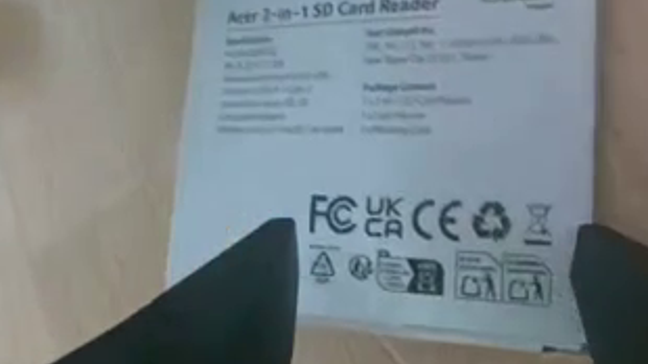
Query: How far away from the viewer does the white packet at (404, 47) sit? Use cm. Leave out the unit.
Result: 12.3
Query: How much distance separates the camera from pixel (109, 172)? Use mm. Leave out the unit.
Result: 173
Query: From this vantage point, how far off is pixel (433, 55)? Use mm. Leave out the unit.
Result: 120
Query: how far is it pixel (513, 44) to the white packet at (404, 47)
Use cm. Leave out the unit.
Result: 2.0
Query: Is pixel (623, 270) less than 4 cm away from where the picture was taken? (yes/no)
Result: No.
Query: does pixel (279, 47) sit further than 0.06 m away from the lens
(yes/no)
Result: Yes.
